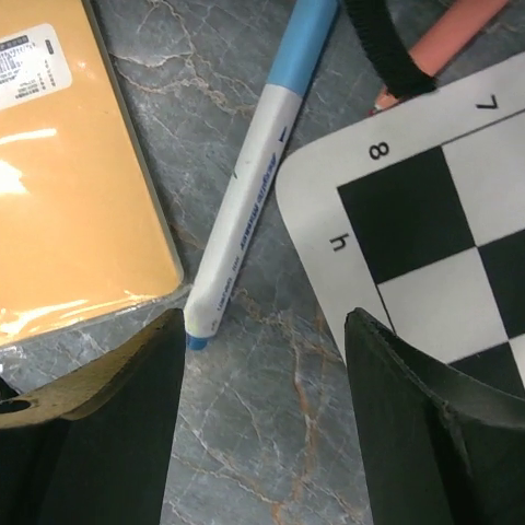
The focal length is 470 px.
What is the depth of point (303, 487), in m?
0.186
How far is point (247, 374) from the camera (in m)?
0.177
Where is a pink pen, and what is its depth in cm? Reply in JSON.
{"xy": [448, 32], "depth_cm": 14.4}
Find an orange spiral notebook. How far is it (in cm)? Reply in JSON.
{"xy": [16, 165], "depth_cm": 15.4}
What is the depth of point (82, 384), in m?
0.086
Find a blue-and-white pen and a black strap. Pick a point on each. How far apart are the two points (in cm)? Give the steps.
Blue-and-white pen: at (253, 208), depth ≈ 15.5 cm
Black strap: at (383, 50), depth ≈ 15.1 cm
Offset in the image plane ≈ 6.5 cm
Depth offset = 15.5 - 15.1 = 0.4 cm
Total distance = √(offset in the image plane² + depth offset²) = √(6.5² + 0.4²) = 6.5 cm
